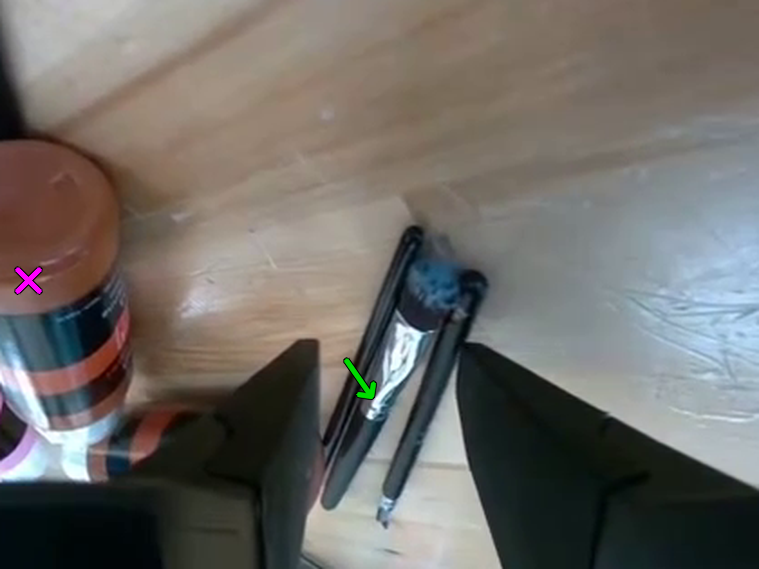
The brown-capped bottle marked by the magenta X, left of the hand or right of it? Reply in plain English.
Left, as far as I can tell.
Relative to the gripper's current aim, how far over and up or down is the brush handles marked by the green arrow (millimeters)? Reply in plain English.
That's 2 mm to the left and 17 mm down.
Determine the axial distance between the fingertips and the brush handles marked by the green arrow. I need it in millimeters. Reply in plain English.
16 mm ahead.
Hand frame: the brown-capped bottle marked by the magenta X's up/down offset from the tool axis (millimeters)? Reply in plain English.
Go 18 mm up.
